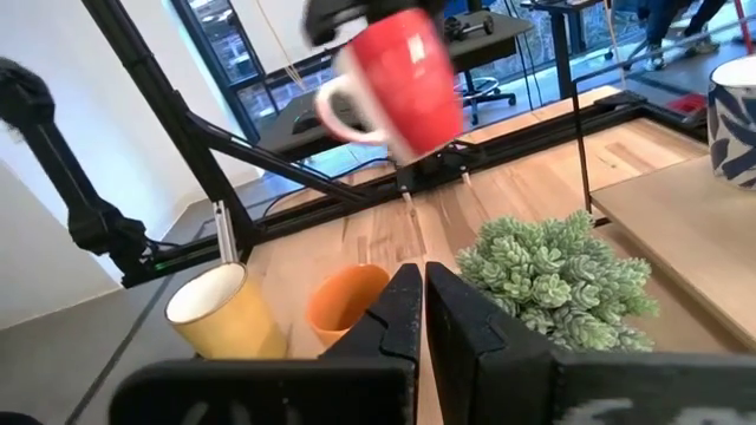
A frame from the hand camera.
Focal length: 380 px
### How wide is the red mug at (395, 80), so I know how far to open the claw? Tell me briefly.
Roughly 119 mm.

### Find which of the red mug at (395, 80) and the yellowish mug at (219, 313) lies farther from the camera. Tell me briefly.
The yellowish mug is deeper.

